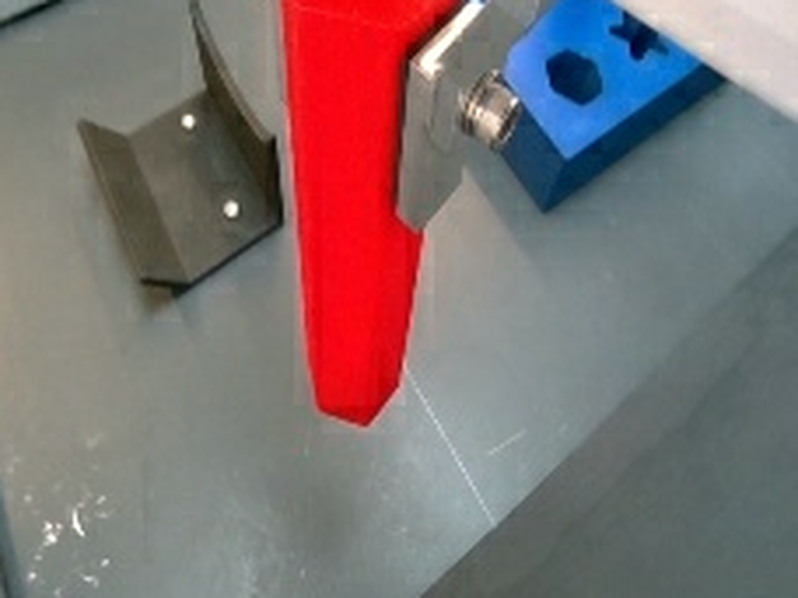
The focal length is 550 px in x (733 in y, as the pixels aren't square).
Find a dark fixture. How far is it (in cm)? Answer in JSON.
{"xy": [183, 194], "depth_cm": 40.9}
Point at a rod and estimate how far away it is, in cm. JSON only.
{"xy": [351, 215], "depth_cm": 14.1}
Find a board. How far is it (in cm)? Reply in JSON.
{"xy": [575, 138], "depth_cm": 37.7}
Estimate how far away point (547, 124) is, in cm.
38.2
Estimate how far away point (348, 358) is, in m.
0.185
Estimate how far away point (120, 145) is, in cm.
41.7
